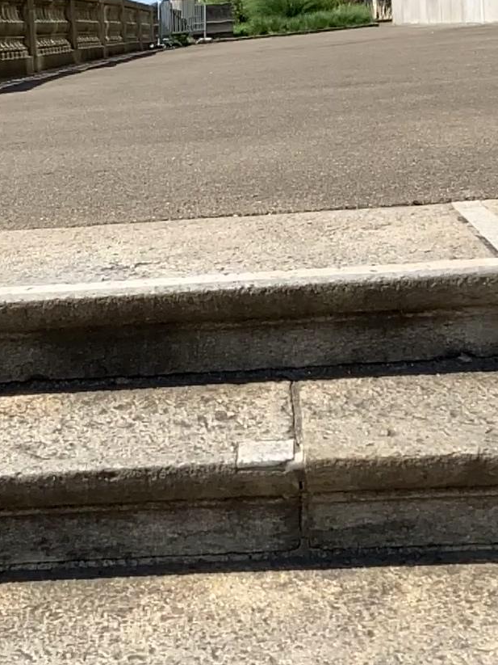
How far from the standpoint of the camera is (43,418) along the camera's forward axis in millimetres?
1744

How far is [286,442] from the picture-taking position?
1646 millimetres

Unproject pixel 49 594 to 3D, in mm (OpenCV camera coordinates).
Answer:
(-240, 312, 1592)

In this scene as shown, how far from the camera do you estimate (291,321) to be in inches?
74.9

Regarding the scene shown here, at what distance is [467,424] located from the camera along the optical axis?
5.50 ft

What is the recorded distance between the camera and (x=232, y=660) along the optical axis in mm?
1407

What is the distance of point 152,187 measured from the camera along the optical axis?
2.68 metres

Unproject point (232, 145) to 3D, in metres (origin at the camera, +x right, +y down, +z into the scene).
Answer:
(-0.04, -0.46, 3.17)

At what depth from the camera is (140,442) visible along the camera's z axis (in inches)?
65.8

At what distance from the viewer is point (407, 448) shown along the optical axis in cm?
161

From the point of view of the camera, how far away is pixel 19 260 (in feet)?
6.66
